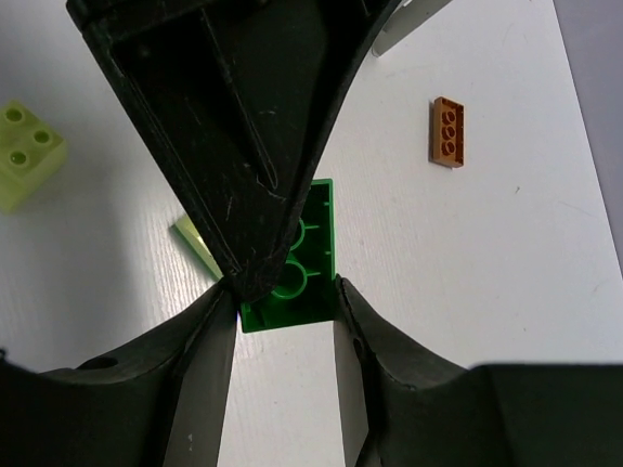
Q1. A robot reported the dark green lego near (301, 299) as the more distant object compared with the green brick near (17, 152). Was that report accurate?
A1. no

Q2. When painting this scene from back to front, would the green brick near (17, 152) be painted before the orange lego near (449, 114)?
A2. no

Q3. Asked which side of the green brick near (17, 152) the orange lego near (449, 114) is on, which answer would be a lie, left or right?
A3. left

Q4. If this picture were projected onto a screen, which side would the green brick near (17, 152) be on for the audience in front: right or left?
A4. left

Q5. If the picture were rotated 90 degrees clockwise, would the dark green lego near (301, 299) appear above or below the orange lego near (449, 114)?
A5. above

